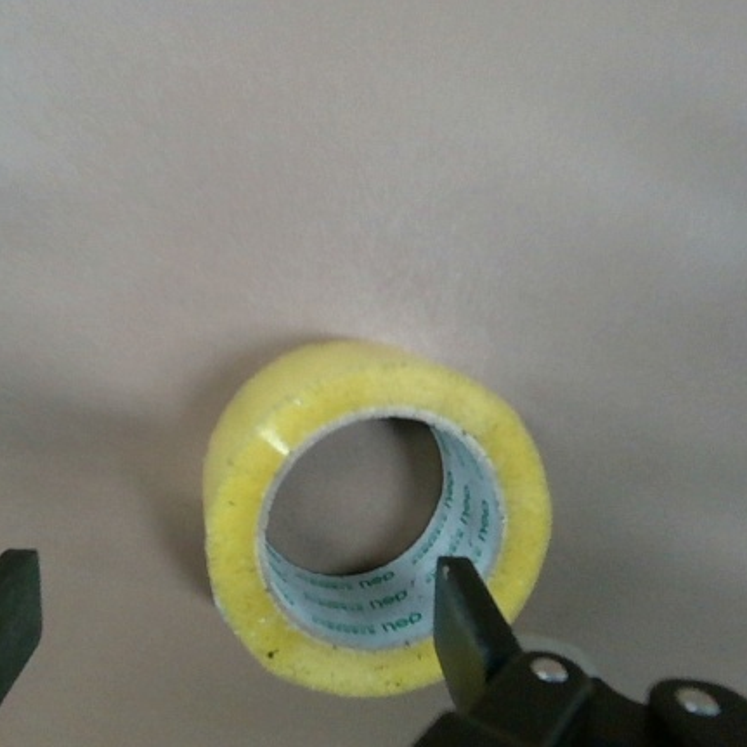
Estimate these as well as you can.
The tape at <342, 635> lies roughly 0.06 m from the fingertips.
